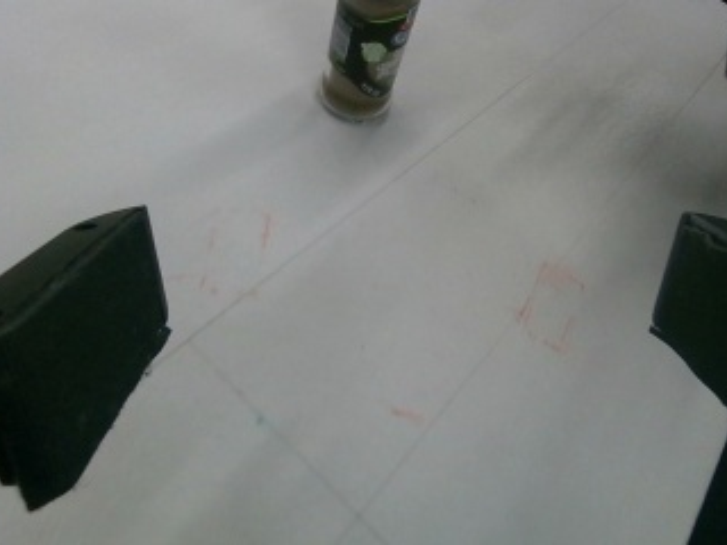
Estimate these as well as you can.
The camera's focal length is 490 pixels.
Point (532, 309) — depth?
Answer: ~0.236 meters
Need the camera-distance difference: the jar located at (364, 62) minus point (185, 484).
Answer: ~0.068 meters
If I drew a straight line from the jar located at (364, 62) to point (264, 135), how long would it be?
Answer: ~0.062 meters
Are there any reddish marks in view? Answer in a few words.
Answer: Yes, several faint ones.
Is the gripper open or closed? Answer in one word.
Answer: Open
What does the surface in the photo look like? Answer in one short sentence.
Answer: It is a flat, whitish surface with thin lines and faint coloured marks on it.
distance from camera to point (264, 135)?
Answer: ~0.254 meters
